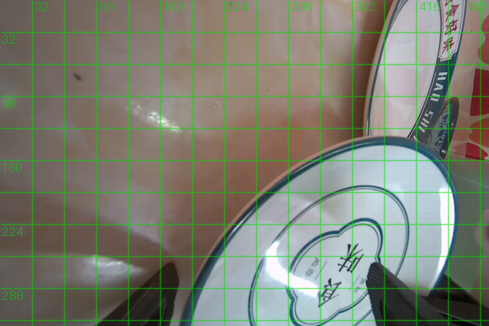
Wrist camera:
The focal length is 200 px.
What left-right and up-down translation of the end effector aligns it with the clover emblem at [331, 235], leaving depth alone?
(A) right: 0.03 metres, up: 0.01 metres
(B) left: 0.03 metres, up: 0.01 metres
A
